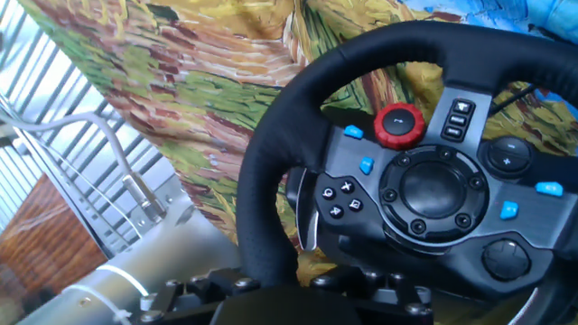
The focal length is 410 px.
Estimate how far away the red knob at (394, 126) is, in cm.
27.9
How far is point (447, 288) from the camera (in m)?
0.306
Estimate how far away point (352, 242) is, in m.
0.331
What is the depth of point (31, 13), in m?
0.662
